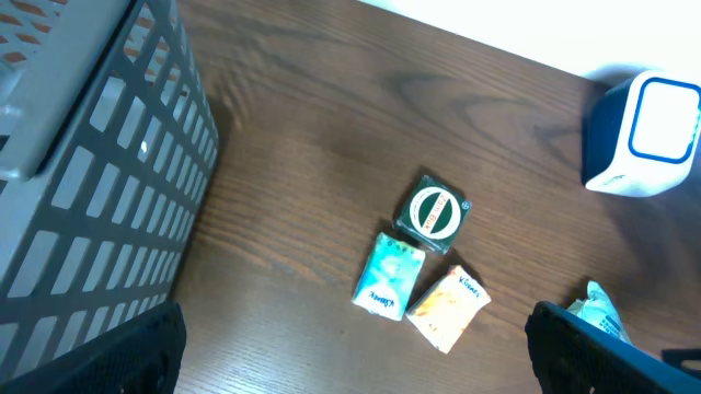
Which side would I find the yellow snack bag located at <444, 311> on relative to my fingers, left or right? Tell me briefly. Right!
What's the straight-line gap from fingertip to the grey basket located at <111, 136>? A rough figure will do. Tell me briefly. The fingertips are 14cm from the grey basket located at <111, 136>.
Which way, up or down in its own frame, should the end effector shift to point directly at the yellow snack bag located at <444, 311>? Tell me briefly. It's down.
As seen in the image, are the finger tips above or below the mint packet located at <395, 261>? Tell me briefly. In the image, the finger tips are below the mint packet located at <395, 261>.
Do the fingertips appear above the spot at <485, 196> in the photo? No.
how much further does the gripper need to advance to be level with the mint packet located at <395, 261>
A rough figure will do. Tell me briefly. Approximately 22cm.
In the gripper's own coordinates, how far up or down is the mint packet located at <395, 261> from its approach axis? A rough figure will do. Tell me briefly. It's 14cm down.
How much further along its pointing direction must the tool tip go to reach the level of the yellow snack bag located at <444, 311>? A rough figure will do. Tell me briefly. 20cm from the fingertips.
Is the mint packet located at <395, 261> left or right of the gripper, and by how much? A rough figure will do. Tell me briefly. 4cm to the right or so.
